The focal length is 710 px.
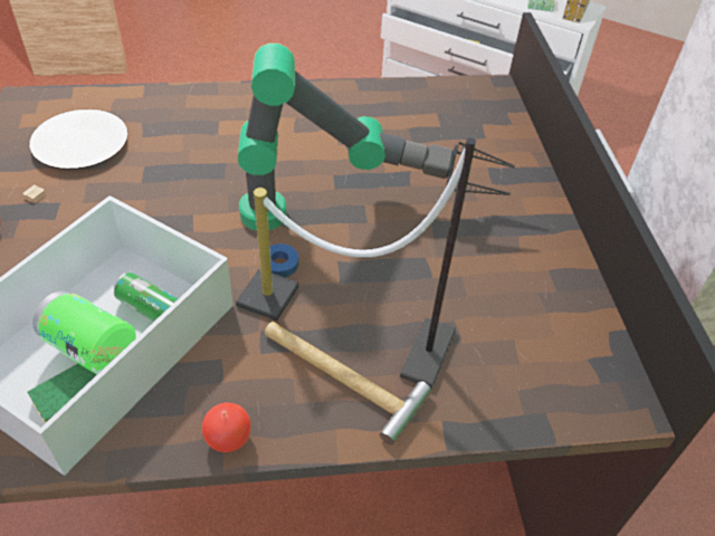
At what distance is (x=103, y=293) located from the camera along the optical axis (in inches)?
49.04

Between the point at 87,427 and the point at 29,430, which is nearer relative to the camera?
the point at 29,430

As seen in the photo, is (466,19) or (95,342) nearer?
(95,342)

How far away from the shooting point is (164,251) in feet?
4.088

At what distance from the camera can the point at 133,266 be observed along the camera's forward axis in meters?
1.291

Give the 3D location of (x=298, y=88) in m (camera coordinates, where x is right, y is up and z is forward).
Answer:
(-0.096, 0.295, 1.173)

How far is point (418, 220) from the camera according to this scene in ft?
4.621

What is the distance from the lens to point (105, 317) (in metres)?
1.072

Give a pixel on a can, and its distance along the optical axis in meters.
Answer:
(142,296), 1.181 meters

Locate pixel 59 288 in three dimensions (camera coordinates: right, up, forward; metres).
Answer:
(-0.510, -0.035, 1.224)

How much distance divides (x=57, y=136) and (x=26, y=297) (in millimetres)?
497

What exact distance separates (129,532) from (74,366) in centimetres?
88.0

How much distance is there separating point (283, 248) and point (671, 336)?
673 mm

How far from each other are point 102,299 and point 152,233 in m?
0.144

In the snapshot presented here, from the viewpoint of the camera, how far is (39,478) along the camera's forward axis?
40.04 inches

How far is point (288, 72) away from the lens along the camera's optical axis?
113.0 centimetres

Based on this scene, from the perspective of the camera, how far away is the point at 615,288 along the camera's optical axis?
128.1 cm

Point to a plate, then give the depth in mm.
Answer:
(78, 139), 1525 mm

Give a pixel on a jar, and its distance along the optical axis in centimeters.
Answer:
(82,331), 105.4 centimeters

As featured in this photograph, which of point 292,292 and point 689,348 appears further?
point 292,292
